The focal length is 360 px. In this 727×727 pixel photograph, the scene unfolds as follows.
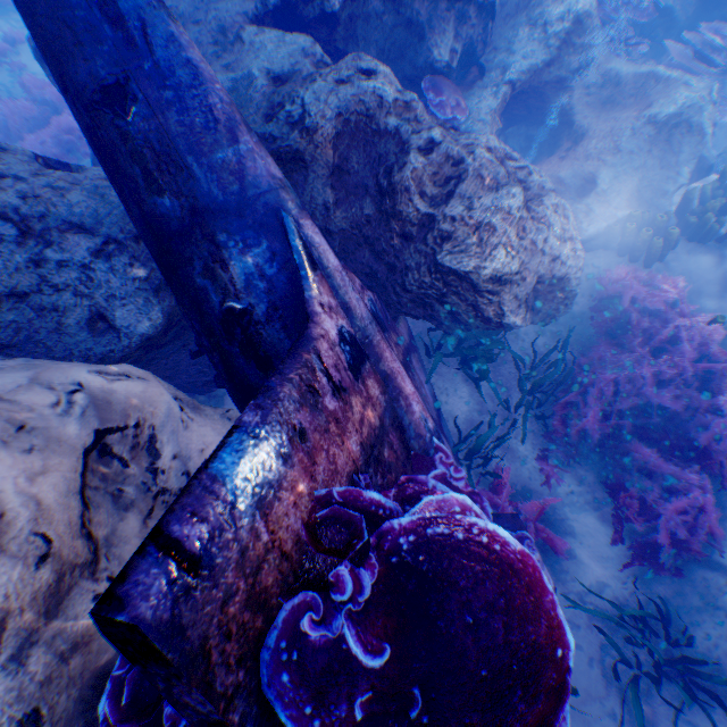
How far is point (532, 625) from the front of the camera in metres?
1.54

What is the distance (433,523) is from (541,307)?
297 centimetres

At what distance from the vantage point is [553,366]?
5.64m

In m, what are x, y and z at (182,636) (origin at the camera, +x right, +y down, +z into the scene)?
(-0.59, 0.89, 1.18)

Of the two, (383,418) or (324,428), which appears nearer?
(324,428)

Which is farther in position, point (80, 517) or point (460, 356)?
point (460, 356)

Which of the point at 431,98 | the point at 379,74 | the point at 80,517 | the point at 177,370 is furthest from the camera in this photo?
the point at 431,98

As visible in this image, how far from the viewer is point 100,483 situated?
7.83 feet

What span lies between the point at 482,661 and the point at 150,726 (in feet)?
5.27

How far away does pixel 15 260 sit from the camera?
3.04m

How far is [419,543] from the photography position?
161 cm

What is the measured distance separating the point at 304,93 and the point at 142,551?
3.85 m

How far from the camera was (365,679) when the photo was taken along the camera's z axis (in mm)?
1364

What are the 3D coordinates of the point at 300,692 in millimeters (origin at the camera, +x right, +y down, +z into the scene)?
(-232, 1212, 1340)

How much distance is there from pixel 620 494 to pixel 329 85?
5813 mm

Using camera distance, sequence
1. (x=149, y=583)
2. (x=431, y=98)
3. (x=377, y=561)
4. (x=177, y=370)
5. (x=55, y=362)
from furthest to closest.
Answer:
(x=431, y=98) > (x=177, y=370) > (x=55, y=362) > (x=377, y=561) > (x=149, y=583)

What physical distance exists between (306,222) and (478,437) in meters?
3.50

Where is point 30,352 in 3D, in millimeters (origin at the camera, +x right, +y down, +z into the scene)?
(-3026, -98, 3299)

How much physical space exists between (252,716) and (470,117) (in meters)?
6.93

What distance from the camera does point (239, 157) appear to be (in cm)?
279

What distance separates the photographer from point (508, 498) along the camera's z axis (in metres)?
5.16

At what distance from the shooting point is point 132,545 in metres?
2.37

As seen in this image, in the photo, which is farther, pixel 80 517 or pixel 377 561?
pixel 80 517
